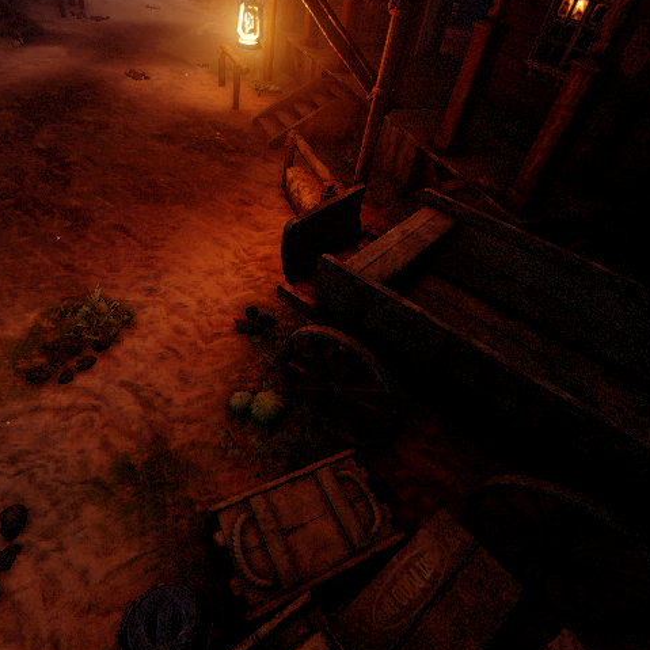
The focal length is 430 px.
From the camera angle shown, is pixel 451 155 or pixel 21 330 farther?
pixel 451 155

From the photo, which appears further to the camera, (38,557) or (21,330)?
(21,330)

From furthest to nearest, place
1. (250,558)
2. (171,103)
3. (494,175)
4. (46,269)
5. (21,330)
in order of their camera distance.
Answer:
(171,103) → (494,175) → (46,269) → (21,330) → (250,558)

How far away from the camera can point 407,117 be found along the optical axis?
740 cm

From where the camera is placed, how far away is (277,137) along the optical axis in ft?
25.7

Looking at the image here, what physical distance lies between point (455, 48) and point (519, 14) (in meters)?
5.21

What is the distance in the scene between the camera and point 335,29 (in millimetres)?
3831

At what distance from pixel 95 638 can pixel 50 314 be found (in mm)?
2971

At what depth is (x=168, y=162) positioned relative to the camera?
700cm

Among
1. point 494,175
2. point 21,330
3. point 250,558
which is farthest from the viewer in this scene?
point 494,175

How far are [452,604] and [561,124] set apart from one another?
185 inches

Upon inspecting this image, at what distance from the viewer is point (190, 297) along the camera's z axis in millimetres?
4846

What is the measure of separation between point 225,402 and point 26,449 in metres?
1.60

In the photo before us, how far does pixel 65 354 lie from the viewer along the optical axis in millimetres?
3994

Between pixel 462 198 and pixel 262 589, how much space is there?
5716mm

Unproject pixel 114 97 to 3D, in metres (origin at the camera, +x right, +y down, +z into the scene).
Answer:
(-4.48, -4.86, 8.67)

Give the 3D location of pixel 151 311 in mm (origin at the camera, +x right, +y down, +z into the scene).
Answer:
(-1885, -157, 4577)

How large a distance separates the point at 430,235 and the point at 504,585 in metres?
2.46

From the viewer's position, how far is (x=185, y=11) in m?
15.6

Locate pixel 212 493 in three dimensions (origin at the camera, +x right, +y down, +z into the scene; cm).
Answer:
(-88, 129, 341)

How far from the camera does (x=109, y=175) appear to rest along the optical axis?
21.0 ft

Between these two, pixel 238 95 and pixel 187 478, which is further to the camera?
pixel 238 95

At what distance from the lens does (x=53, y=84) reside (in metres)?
8.65
